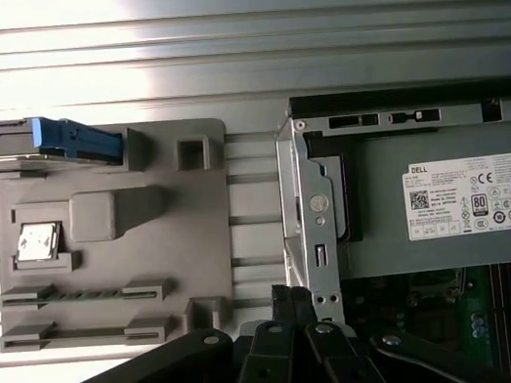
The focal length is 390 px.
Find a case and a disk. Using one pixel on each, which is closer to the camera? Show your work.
Case: at (307, 208), depth: about 20.0 cm
Disk: at (75, 138), depth: about 24.6 cm
Comparison: 20.0 < 24.6
Answer: case
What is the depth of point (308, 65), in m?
0.38
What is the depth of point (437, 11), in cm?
38.1
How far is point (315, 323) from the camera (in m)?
0.12
